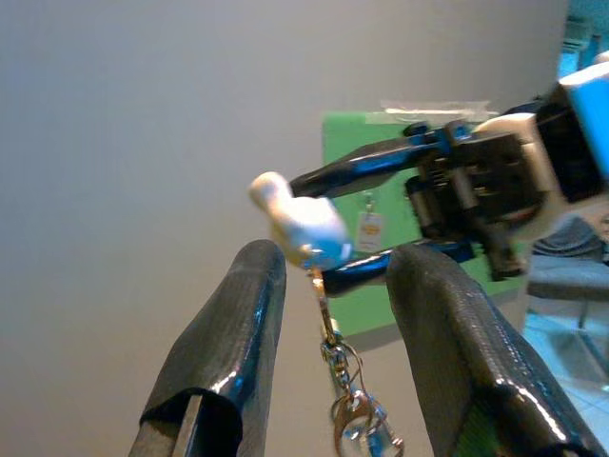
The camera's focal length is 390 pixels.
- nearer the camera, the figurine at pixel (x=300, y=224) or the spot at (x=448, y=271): the spot at (x=448, y=271)
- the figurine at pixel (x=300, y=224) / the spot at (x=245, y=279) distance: 2.5 in
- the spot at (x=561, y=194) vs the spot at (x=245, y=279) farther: the spot at (x=561, y=194)
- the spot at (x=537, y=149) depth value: 6.2 in
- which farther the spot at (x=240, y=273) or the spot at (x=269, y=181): the spot at (x=269, y=181)
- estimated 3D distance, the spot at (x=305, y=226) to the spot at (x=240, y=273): 2.4 in
